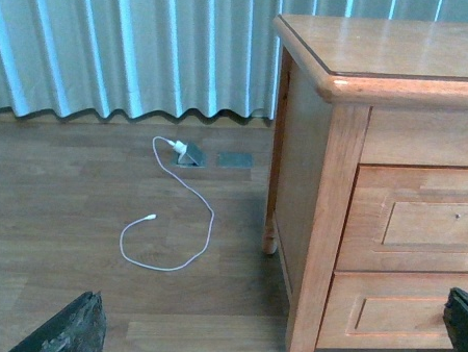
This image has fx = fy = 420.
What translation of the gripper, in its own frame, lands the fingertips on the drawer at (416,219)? right 212 mm, down 165 mm and forward 344 mm
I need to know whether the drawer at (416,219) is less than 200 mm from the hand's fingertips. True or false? false
